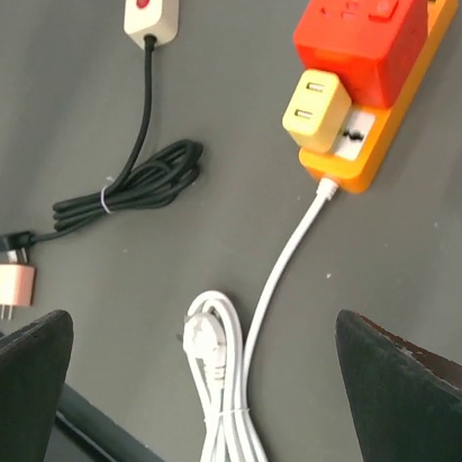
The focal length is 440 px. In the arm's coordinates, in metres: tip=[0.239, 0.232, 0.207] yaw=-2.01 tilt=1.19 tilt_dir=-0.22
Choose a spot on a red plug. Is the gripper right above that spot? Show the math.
Red plug: pixel (361, 36)
Going straight down, the gripper lands at: (334, 348)
Gap right in the picture ≈ 0.049 m
Gap up in the picture ≈ 0.167 m
Picture right, in the arm's axes = (cos(yaw), sin(yaw)) = (cos(-2.01), sin(-2.01)) = (-0.425, -0.905)
Picture up, in the arm's axes = (-sin(yaw), cos(yaw)) = (0.905, -0.425)
Move = gap right · picture right + gap up · picture up = 0.049 · (-0.425, -0.905) + 0.167 · (0.905, -0.425) = (0.130, -0.115) m
New position = tip + move = (0.239, 0.232) + (0.130, -0.115) = (0.369, 0.117) m
Length of the move = √(0.130² + (-0.115)²) = 0.174 m
Lined up (within 0.02 m)? 0.174 ≥ 0.02, so no
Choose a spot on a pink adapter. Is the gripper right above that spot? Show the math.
Pink adapter: pixel (12, 287)
Going straight down, the gripper lands at: (334, 348)
Gap right in the picture ≈ -0.321 m
Gap up in the picture ≈ 0.068 m
Picture right, in the arm's axes = (cos(yaw), sin(yaw)) = (cos(-2.01), sin(-2.01)) = (-0.425, -0.905)
Picture up, in the arm's axes = (-sin(yaw), cos(yaw)) = (0.905, -0.425)
Move = gap right · picture right + gap up · picture up = -0.321 · (-0.425, -0.905) + 0.068 · (0.905, -0.425) = (0.198, 0.262) m
New position = tip + move = (0.239, 0.232) + (0.198, 0.262) = (0.437, 0.494) m
Length of the move = √(0.198² + 0.262²) = 0.328 m
Lined up (within 0.02 m)? 0.328 ≥ 0.02, so no
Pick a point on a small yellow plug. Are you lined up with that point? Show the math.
Small yellow plug: pixel (314, 105)
Going straight down, the gripper lands at: (334, 348)
Gap right in the picture ≈ 0.016 m, after correcting for the viewing angle (in raw pixels, the point is left of the landing spot)
Gap up in the picture ≈ 0.143 m
Picture right, in the arm's axes = (cos(yaw), sin(yaw)) = (cos(-2.01), sin(-2.01)) = (-0.425, -0.905)
Picture up, in the arm's axes = (-sin(yaw), cos(yaw)) = (0.905, -0.425)
Move = gap right · picture right + gap up · picture up = 0.016 · (-0.425, -0.905) + 0.143 · (0.905, -0.425) = (0.123, -0.075) m
New position = tip + move = (0.239, 0.232) + (0.123, -0.075) = (0.362, 0.157) m
Length of the move = √(0.123² + (-0.075)²) = 0.144 m
Lined up (within 0.02 m)? 0.144 ≥ 0.02, so no
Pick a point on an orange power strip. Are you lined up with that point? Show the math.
Orange power strip: pixel (383, 130)
Going straight down, the gripper lands at: (334, 348)
Gap right in the picture ≈ 0.050 m
Gap up in the picture ≈ 0.142 m
Picture right, in the arm's axes = (cos(yaw), sin(yaw)) = (cos(-2.01), sin(-2.01)) = (-0.425, -0.905)
Picture up, in the arm's axes = (-sin(yaw), cos(yaw)) = (0.905, -0.425)
Move = gap right · picture right + gap up · picture up = 0.050 · (-0.425, -0.905) + 0.142 · (0.905, -0.425) = (0.107, -0.106) m
New position = tip + move = (0.239, 0.232) + (0.107, -0.106) = (0.346, 0.126) m
Length of the move = √(0.107² + (-0.106)²) = 0.151 m
Lined up (within 0.02 m)? 0.151 ≥ 0.02, so no
